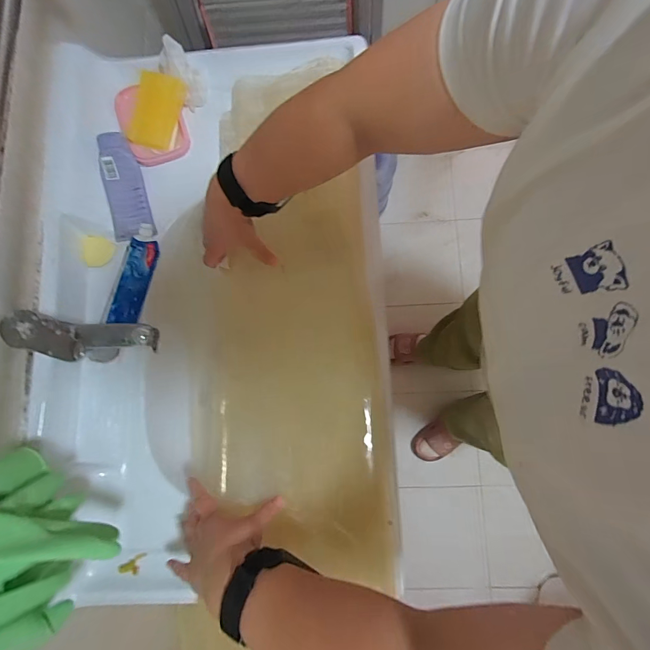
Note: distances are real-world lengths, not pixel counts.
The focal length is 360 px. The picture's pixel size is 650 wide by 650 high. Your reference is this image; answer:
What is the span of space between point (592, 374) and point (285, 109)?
0.32 meters

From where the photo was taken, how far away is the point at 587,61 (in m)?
0.17

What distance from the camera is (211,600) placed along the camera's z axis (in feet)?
1.06

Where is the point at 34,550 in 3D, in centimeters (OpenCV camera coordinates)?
(-24.5, 19.1, 30.7)

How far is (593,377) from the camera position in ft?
0.70

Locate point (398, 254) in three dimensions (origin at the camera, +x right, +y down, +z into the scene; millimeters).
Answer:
(263, -254, 1306)

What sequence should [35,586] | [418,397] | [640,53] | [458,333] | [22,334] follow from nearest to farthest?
[640,53] < [35,586] < [22,334] < [458,333] < [418,397]

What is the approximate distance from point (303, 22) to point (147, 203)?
1.974ft

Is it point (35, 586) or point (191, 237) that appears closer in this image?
point (35, 586)

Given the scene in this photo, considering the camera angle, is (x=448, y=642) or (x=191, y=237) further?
(x=191, y=237)

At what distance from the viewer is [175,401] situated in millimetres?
569

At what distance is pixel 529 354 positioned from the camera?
0.837ft

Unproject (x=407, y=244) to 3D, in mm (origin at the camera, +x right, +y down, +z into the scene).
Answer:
(296, -289, 1308)

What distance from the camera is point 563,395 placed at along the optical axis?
0.744 ft

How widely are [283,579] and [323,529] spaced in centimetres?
15.2

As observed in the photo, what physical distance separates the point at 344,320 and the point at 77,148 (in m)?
0.50

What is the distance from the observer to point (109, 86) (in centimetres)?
59.4

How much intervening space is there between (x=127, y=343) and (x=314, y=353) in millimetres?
275

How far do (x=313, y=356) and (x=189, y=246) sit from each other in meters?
0.26

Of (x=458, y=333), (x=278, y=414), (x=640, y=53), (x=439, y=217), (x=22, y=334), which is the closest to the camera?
(x=640, y=53)

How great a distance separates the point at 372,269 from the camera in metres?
1.29

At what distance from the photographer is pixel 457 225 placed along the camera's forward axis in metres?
1.30

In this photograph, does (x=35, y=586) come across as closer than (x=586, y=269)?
No
